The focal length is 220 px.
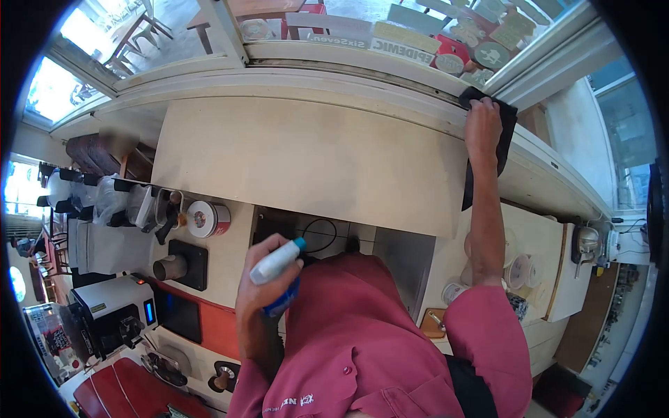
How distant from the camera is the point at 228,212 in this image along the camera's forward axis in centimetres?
53.6

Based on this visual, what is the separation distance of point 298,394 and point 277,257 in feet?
0.625

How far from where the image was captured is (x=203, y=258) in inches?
20.47

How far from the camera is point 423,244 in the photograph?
668mm

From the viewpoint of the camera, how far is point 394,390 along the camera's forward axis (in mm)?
144

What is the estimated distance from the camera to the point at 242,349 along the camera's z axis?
30.1 centimetres

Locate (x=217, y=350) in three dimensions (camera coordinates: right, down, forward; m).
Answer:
(-0.403, 0.472, 0.546)

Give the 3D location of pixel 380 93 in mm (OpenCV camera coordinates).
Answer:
(100, -262, 415)

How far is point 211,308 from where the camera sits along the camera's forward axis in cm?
53.9

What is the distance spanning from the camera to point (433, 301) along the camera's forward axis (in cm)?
60.5

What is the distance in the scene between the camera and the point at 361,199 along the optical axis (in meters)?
0.444

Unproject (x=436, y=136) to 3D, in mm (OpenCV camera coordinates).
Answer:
(235, -177, 437)

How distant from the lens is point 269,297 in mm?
277
